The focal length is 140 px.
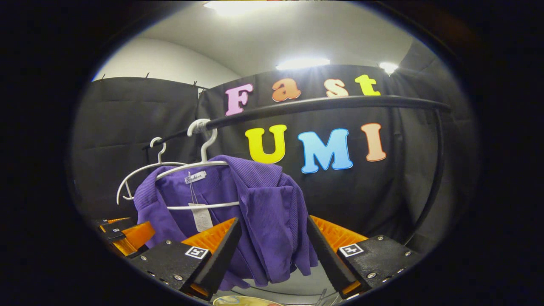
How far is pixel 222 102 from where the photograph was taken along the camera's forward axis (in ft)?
2.914

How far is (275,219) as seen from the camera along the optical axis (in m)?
0.220

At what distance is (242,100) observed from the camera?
2.806ft

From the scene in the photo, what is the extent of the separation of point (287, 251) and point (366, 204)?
75.4cm

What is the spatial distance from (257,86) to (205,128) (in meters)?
0.832

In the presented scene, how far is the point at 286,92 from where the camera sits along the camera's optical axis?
2.638ft

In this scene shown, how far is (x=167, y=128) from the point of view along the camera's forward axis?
2.383 feet

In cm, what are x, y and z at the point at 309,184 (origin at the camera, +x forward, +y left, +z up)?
(78.1, -22.0, -19.3)

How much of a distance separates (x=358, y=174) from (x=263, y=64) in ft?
8.333

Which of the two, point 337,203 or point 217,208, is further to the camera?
point 337,203

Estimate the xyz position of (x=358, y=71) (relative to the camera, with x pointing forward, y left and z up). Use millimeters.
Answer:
(666, -635, 718)

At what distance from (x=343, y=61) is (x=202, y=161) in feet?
9.332

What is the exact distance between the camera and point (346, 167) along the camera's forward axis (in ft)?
2.352

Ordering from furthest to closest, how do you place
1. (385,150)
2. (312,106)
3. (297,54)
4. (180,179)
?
1. (297,54)
2. (385,150)
3. (180,179)
4. (312,106)

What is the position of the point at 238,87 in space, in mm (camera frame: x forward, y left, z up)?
(867, 255, 581)

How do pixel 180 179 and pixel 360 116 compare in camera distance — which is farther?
pixel 360 116

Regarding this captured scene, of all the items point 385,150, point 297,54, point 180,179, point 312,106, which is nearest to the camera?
point 312,106

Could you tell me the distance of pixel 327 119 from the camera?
747mm

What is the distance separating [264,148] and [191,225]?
0.685 metres

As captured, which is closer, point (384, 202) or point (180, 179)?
point (180, 179)

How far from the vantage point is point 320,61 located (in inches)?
74.18

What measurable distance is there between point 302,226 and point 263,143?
0.655 metres

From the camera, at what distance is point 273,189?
0.708ft
